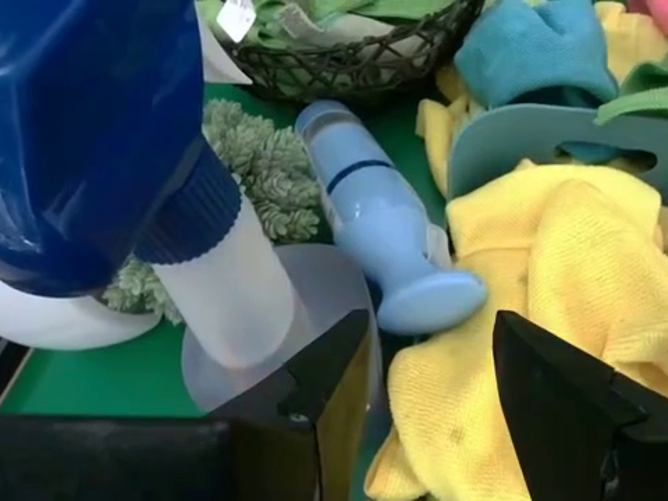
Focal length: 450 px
**Question:** Kindly provide the distance between the spot at pixel (x=265, y=54) and the spot at pixel (x=458, y=247). [cm] Digits only.
**Answer:** 21.3

**Question:** Of the spot at pixel (x=279, y=388) and the spot at pixel (x=304, y=216), which is a longer way from the camera?
**Answer:** spot at pixel (x=304, y=216)

**Question:** Does the spot at pixel (x=458, y=247) or the spot at pixel (x=489, y=29) sit farther from the camera?
**Answer:** spot at pixel (x=489, y=29)

**Question:** Depth of the spot at pixel (x=544, y=311) from the viewer? [cm] Digits only.
**Answer:** 19.0

**Question:** Which one is more distant from the lens: the spot at pixel (x=265, y=54) or the spot at pixel (x=128, y=113)?
**Answer:** spot at pixel (x=265, y=54)

**Question:** I want to know how far the spot at pixel (x=489, y=29) is from the spot at pixel (x=304, y=216). [cm] Digits only.
**Answer:** 19.7

